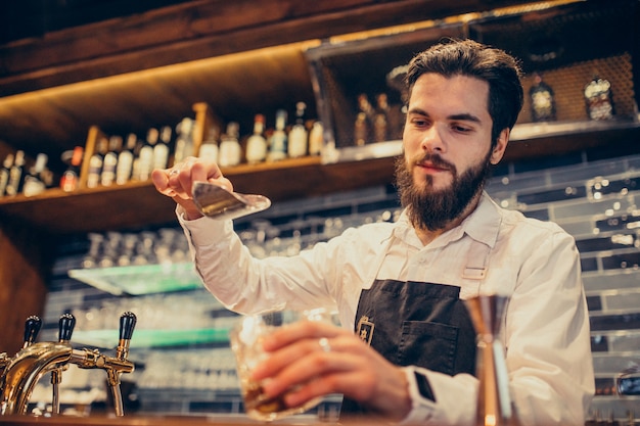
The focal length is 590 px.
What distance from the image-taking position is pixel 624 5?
83.5 inches

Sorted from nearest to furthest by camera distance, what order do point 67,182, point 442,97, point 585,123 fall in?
point 442,97 → point 585,123 → point 67,182

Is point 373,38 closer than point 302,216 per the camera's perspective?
Yes

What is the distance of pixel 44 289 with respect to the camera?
351 cm

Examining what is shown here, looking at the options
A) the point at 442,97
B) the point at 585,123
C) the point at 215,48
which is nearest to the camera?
the point at 442,97

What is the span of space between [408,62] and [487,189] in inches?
25.8

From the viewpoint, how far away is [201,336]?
9.33 ft

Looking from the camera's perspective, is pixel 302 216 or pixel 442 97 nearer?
pixel 442 97

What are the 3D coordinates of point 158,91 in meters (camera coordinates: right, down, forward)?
(-0.80, -0.61, 2.92)

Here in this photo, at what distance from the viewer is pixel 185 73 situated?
2.78 metres

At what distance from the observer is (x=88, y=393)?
3121 mm

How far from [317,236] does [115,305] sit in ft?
3.77

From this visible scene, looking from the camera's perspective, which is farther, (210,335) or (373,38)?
(210,335)

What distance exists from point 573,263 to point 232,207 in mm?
775

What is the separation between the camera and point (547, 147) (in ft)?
7.73

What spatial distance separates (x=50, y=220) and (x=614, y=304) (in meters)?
2.85

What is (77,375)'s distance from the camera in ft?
10.5

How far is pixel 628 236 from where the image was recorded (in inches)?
91.2

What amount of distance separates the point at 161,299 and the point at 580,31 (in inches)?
91.3

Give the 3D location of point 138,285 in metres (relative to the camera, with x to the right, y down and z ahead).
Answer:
(-0.98, 0.39, 3.16)

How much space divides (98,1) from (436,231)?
2.19m

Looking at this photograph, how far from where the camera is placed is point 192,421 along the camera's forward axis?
0.75m

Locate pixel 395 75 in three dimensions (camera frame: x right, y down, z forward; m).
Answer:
(0.32, -0.59, 2.52)
